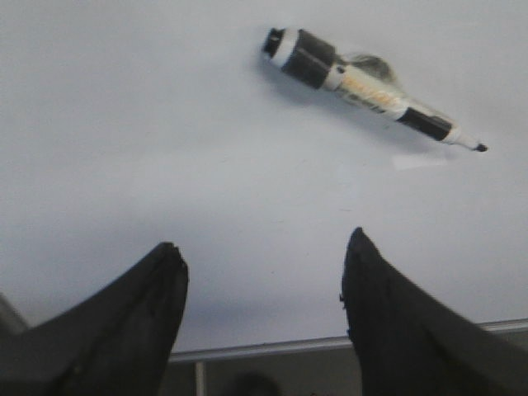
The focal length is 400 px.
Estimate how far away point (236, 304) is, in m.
0.357
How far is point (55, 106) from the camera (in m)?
0.241
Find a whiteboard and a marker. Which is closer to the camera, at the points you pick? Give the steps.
Whiteboard: pixel (153, 129), depth ≈ 25.2 cm
Marker: pixel (364, 82), depth ≈ 21.2 cm
Depths: 21.2 < 25.2
Closer to the camera: marker
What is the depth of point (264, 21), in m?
0.216
